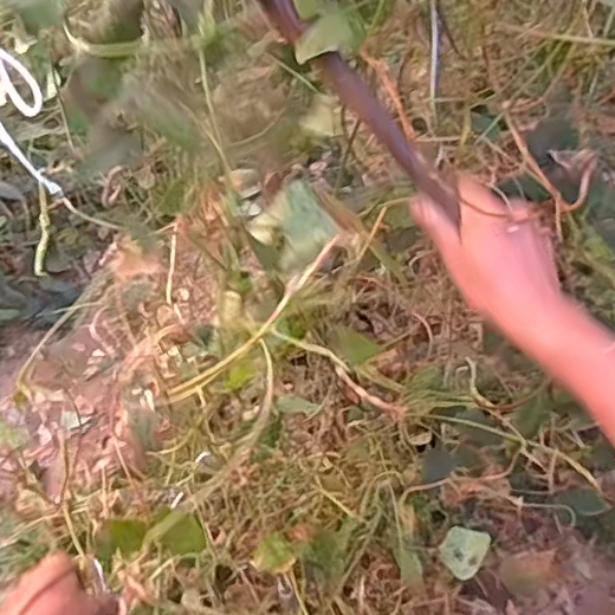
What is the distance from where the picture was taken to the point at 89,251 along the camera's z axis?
7.253 feet

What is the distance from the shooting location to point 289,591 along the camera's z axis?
0.891 m

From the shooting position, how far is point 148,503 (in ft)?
3.047

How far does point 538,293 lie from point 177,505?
56.9cm

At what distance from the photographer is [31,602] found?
556 mm

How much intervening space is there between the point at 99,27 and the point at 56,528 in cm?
63.2

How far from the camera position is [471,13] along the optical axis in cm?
53.6

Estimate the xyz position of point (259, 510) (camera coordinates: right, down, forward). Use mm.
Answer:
(-59, 250, 847)

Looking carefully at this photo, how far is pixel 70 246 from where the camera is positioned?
219.1 cm

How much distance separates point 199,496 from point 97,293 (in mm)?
1278

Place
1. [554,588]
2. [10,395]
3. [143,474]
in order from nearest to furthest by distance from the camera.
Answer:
[143,474] < [554,588] < [10,395]

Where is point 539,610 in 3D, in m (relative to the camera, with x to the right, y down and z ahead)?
(0.506, 0.660, 1.525)

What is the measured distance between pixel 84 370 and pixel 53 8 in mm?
1414

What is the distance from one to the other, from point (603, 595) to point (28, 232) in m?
1.857

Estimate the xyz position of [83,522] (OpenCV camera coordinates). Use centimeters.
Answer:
(-29.7, 28.4, 90.0)

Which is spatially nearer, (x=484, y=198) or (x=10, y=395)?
(x=484, y=198)

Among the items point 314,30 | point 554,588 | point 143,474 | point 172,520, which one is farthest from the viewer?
point 554,588

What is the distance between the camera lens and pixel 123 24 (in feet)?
1.890

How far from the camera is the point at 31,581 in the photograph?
0.599m

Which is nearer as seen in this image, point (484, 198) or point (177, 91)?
point (484, 198)

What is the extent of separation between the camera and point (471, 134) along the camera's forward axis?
0.600 metres

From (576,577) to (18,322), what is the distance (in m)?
1.627

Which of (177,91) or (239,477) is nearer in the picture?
(177,91)
